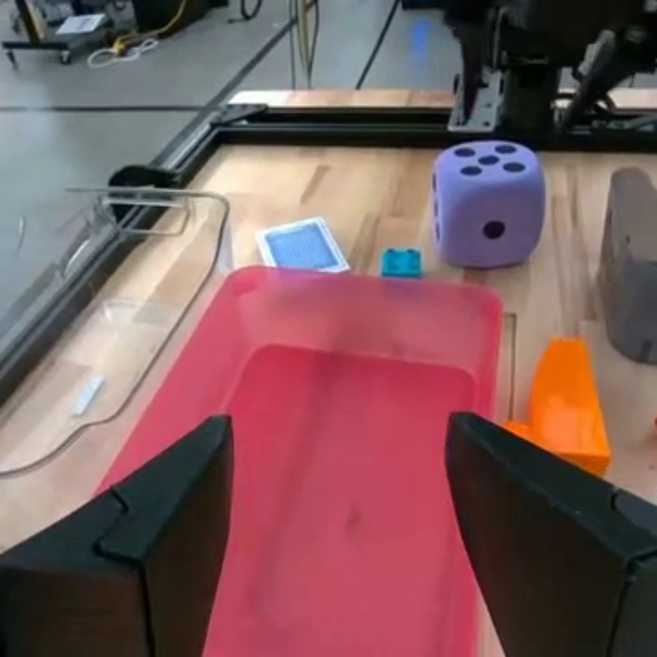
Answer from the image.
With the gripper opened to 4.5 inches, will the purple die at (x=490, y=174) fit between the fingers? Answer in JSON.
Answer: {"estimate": true}
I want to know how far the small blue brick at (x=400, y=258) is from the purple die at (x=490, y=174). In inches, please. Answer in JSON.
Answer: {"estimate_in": 3.7}
